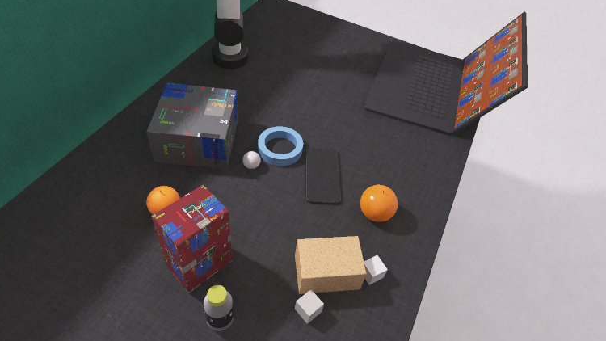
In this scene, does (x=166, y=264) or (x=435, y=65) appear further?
(x=435, y=65)

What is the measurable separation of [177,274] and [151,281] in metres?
0.058

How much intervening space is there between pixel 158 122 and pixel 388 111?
1.891ft

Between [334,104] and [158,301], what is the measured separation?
2.138 ft

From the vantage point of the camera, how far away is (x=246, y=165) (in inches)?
38.09

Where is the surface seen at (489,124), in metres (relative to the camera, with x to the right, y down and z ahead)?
(1.069, -0.267, 2.457)

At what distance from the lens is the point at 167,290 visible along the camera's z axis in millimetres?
791

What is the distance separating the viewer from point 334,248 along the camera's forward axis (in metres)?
0.802

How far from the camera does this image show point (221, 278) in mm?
814

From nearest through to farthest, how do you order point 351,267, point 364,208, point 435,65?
point 351,267 < point 364,208 < point 435,65

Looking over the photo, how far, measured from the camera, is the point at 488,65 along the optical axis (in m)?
1.157

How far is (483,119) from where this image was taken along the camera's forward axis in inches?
97.65

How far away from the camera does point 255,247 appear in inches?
33.90

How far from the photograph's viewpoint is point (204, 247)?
0.728m

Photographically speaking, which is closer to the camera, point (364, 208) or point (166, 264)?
point (166, 264)

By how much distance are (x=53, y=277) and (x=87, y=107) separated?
41.5 cm

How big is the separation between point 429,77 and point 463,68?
126 millimetres

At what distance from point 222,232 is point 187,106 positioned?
35.2cm

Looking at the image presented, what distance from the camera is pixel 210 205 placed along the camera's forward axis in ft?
2.335

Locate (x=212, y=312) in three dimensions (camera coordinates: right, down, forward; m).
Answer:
(-0.143, 0.225, 0.698)

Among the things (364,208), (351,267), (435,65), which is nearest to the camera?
(351,267)

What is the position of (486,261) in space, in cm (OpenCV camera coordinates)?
(79.5, 39.4, 187.0)
